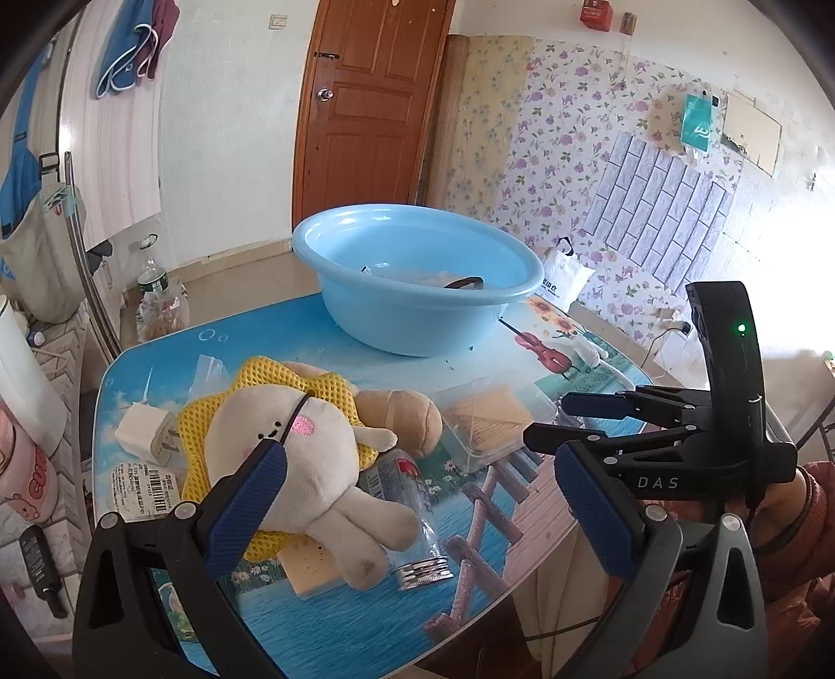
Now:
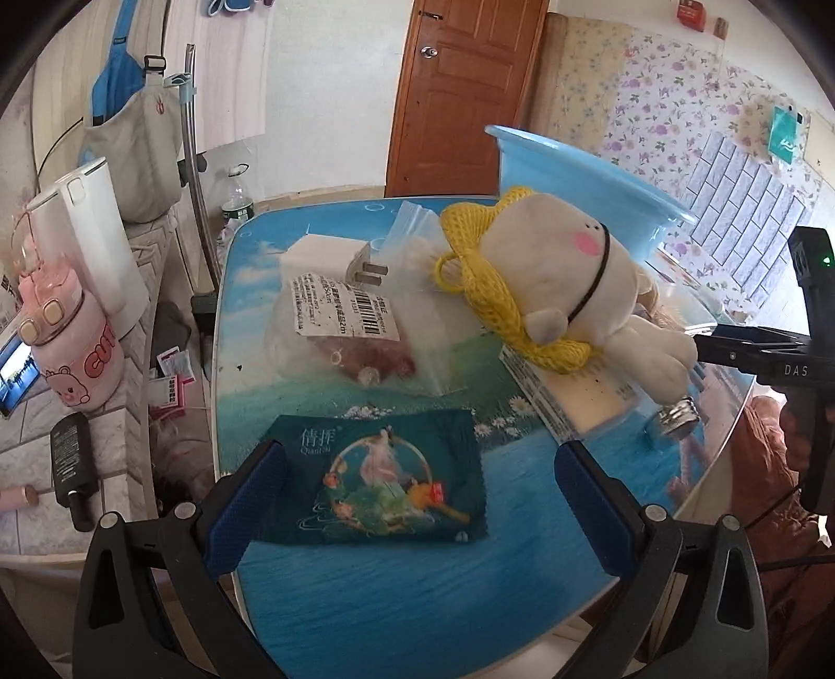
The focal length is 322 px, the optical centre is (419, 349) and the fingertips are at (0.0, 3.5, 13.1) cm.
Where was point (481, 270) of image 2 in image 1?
[194, 479]
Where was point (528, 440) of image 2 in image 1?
[277, 585]
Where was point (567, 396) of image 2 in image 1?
[286, 564]
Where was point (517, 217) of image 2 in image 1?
[217, 423]
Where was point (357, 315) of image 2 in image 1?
[151, 497]
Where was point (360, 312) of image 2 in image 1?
[153, 493]
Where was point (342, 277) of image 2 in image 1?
[148, 454]
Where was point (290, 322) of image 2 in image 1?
[112, 506]
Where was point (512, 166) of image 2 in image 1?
[327, 282]
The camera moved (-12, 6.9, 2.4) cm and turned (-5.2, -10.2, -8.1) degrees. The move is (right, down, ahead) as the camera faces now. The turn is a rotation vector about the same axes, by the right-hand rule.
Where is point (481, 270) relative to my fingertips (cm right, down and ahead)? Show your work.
Same point in image 1: (194, 479)
Lens distortion: too large to triangulate
Depth: about 12.0 cm
Right of the camera: about 2.4 cm
Down from the camera: about -3.1 cm
From the fingertips = (right, down, depth) - fingertips = (2.4, -3.1, 12.0) - (0.0, 3.5, 13.1) = (2.4, -6.6, -1.1) cm
Would the fingertips close on that exact spot? no
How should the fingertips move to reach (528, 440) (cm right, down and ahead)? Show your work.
Same point in image 1: (277, 585)
Lens distortion: too large to triangulate
Depth: about 13.2 cm
Right of the camera: about 4.8 cm
Down from the camera: about 4.0 cm
From the fingertips = (right, down, depth) - fingertips = (4.8, 4.0, 13.2) - (0.0, 3.5, 13.1) = (4.8, 0.5, 0.1) cm
Would the fingertips close on that exact spot? maybe
